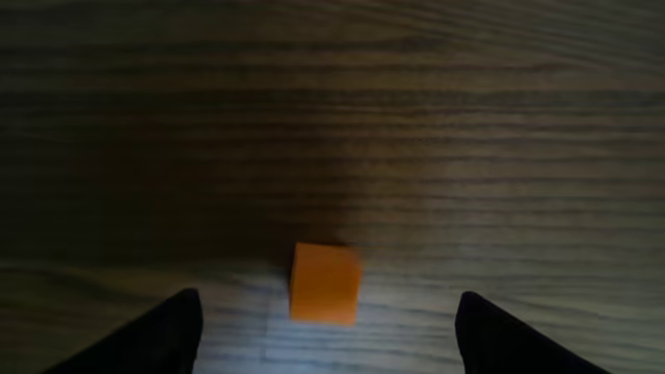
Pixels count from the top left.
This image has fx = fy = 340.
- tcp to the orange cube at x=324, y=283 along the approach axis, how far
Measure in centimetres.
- 3.2 centimetres
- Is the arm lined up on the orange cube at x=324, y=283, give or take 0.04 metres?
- Yes
